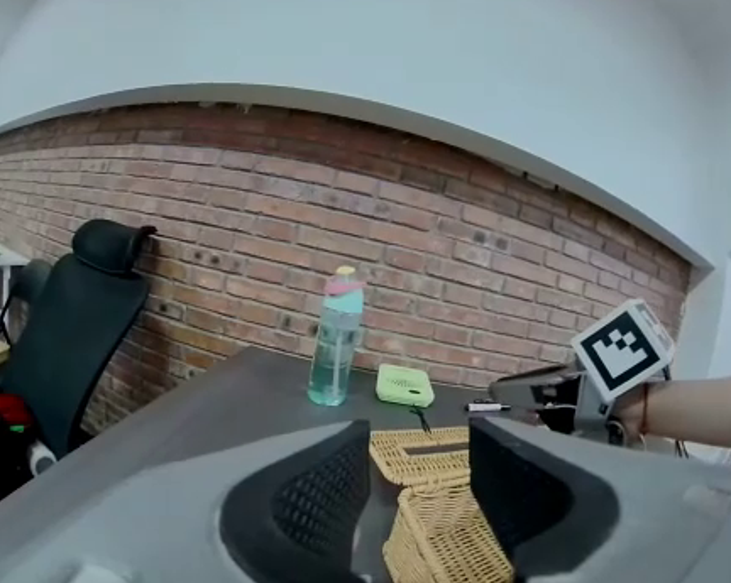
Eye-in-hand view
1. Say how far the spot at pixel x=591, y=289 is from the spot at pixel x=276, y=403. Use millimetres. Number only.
977
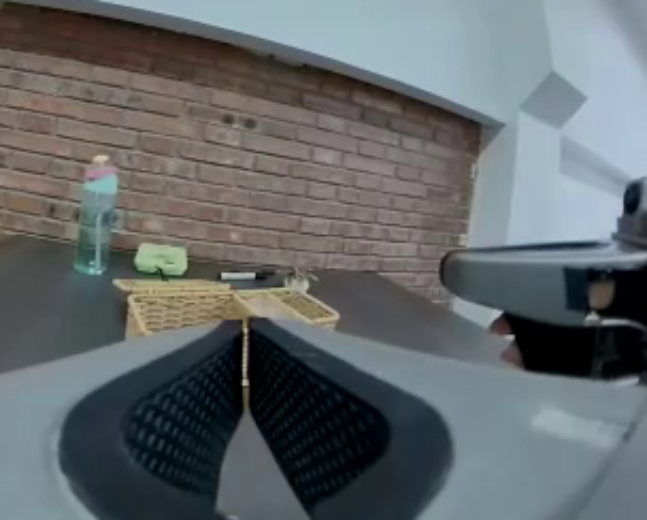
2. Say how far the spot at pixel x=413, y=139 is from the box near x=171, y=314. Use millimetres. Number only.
1108
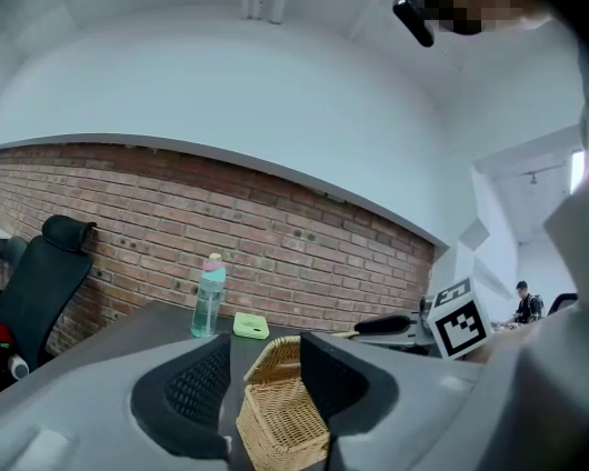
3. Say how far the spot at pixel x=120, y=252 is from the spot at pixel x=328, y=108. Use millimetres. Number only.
1250
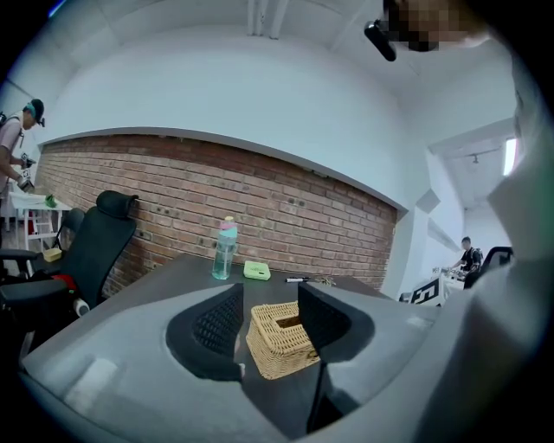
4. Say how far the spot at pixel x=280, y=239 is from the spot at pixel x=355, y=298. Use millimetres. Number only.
734
